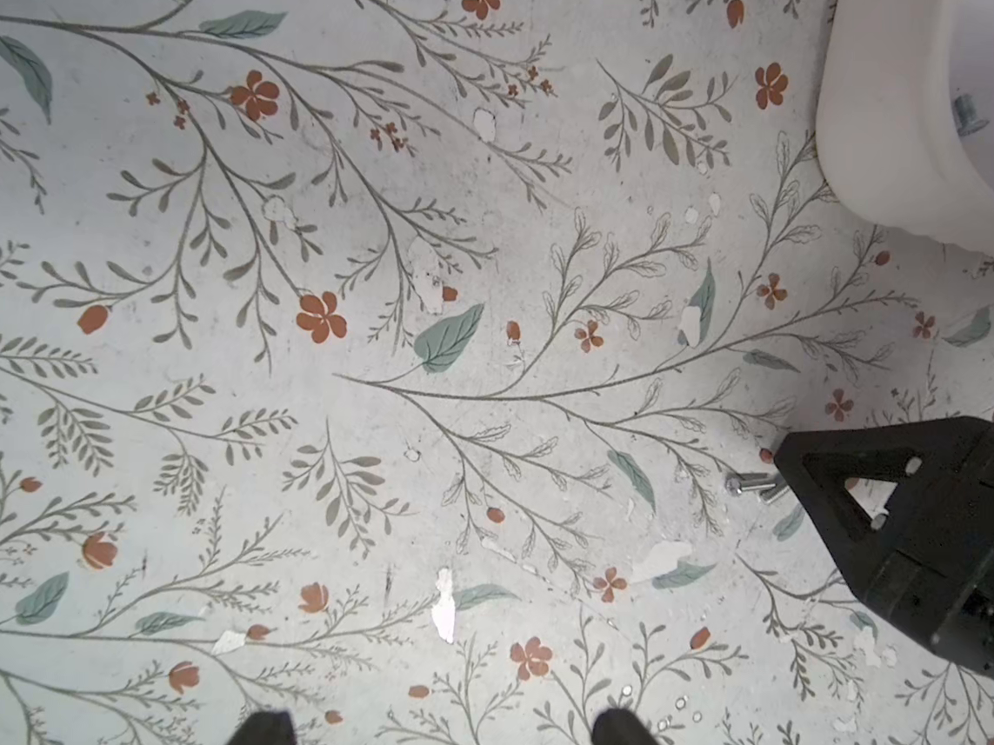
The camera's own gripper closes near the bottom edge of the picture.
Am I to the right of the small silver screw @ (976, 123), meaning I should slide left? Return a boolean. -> false
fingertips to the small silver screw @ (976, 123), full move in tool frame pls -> right: 23.0 cm / up: 7.8 cm / forward: 21.9 cm
